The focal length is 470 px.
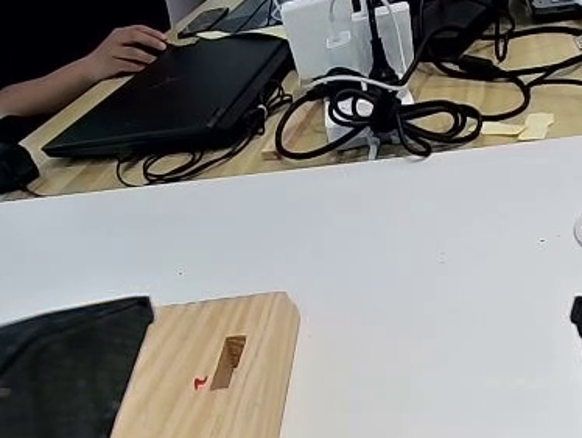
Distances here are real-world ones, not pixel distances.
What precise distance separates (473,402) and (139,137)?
0.495 m

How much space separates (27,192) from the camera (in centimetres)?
61.1

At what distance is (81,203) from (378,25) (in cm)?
35.1

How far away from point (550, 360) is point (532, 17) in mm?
549

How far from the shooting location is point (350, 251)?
0.338m

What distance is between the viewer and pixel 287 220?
39.5 cm

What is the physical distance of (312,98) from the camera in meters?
0.518

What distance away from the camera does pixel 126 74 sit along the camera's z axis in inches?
36.65

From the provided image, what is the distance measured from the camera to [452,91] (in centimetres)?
51.9

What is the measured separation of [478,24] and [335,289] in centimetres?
48.1

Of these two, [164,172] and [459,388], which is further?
[164,172]

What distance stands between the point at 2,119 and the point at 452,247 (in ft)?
3.008

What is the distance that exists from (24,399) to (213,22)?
3.513 ft

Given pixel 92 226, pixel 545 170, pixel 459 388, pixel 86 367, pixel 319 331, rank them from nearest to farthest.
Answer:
pixel 86 367 < pixel 459 388 < pixel 319 331 < pixel 545 170 < pixel 92 226

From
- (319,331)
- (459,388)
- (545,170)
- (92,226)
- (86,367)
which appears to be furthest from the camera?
(92,226)

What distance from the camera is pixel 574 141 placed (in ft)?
1.193

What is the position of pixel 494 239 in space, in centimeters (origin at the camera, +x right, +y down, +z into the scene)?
(13.6, 1.3, 30.3)

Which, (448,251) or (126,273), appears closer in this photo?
(448,251)

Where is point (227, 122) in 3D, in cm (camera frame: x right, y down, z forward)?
(-6.8, -10.5, 56.2)

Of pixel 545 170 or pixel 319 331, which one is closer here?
pixel 319 331

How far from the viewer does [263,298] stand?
0.954 feet

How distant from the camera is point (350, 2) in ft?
1.756

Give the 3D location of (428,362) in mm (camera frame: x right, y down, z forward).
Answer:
(75, 78, 243)
